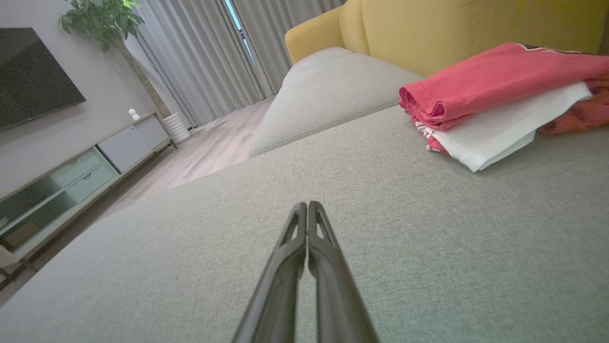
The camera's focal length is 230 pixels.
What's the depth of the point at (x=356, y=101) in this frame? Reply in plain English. The depth is 612 millimeters.
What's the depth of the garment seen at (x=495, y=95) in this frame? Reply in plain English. The depth is 196 millimeters.
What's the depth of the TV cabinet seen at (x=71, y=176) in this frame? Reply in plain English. The depth is 1748 millimeters.
